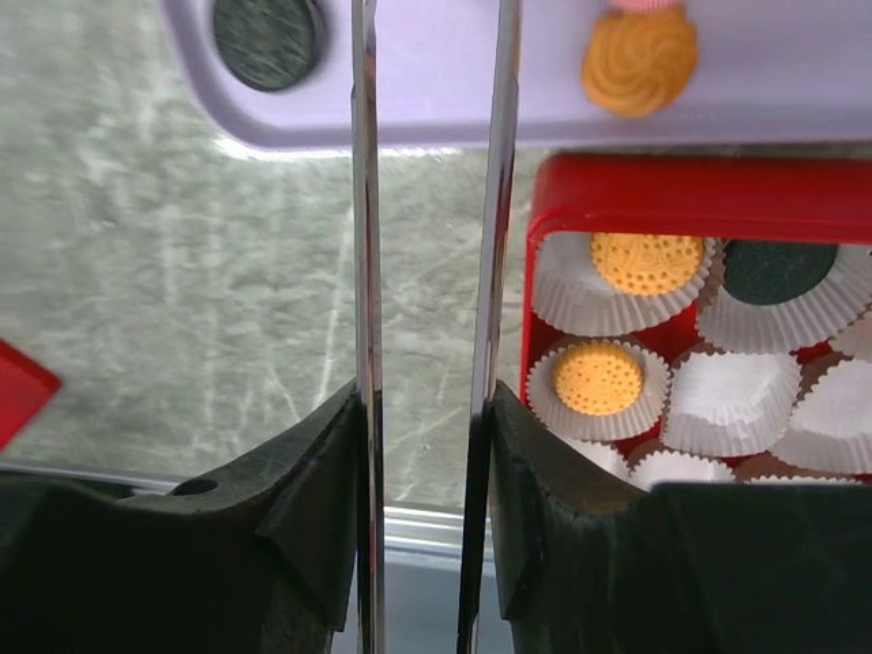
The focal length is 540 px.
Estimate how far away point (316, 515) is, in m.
0.088
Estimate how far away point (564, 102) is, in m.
0.218
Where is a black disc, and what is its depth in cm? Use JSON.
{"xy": [767, 271], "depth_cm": 23.4}
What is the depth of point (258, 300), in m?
0.324
